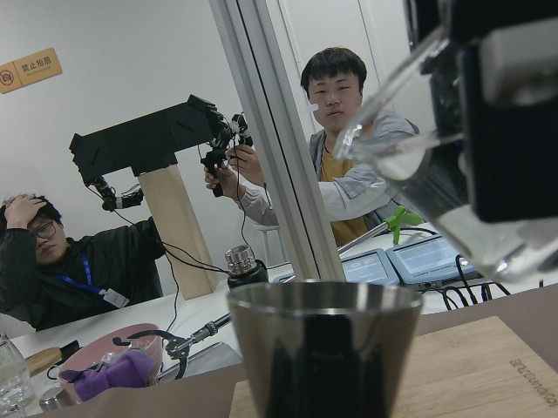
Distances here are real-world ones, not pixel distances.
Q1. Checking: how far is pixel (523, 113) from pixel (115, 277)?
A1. 1.464 m

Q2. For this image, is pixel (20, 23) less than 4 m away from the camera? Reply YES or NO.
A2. YES

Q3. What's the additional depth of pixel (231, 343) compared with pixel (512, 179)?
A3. 0.691 m

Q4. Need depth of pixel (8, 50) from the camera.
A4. 2.299 m

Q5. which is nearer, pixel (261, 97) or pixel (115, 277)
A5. pixel (261, 97)

